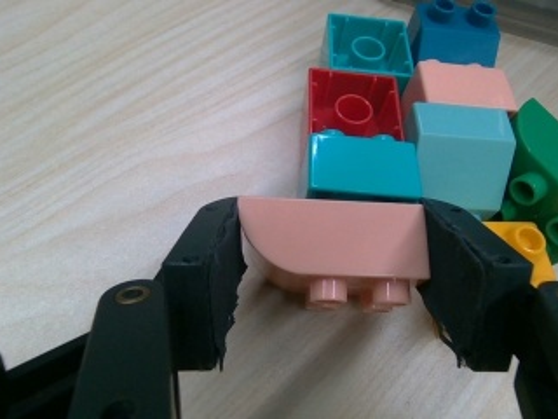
The estimated length of the teal brick seen at (361, 164) is 28 millimetres.
Taking depth into account, the pink curved brick seen at (333, 240) and the teal brick seen at (361, 164) are 22 millimetres apart.
